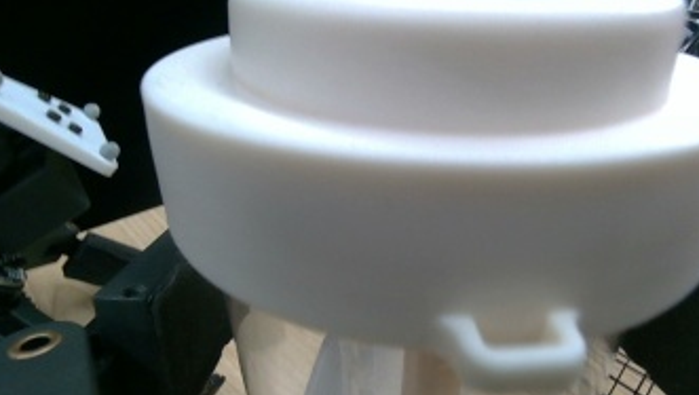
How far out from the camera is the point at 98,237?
23.6 centimetres

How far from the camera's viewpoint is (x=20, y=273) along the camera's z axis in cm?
15.7

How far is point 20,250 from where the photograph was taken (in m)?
0.148

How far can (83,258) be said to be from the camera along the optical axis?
8.99 inches

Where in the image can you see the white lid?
[450,170]

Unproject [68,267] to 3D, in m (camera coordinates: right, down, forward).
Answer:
(-0.133, 0.033, 0.225)

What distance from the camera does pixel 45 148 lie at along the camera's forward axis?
0.145 metres

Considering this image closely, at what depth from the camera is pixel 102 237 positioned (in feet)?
0.782

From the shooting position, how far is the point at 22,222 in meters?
0.146

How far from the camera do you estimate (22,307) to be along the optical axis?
0.155m
